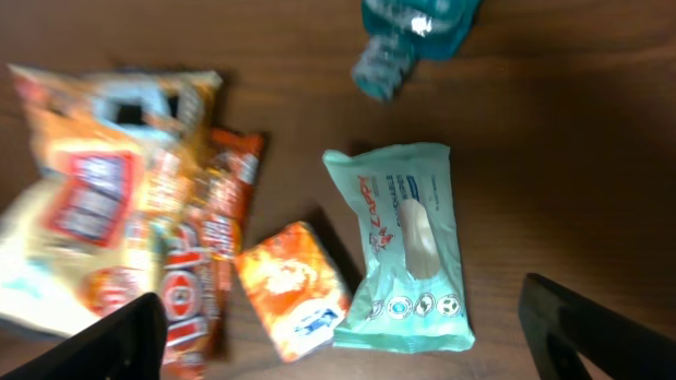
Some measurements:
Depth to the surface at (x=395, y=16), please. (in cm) About 22.6 centimeters
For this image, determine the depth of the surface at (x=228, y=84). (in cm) About 28.3 centimeters
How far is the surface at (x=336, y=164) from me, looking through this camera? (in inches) About 8.4 inches
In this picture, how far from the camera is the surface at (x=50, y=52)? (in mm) About 328 millimeters
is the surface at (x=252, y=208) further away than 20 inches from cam Nope
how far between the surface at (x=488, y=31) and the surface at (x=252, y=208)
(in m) About 0.210 meters
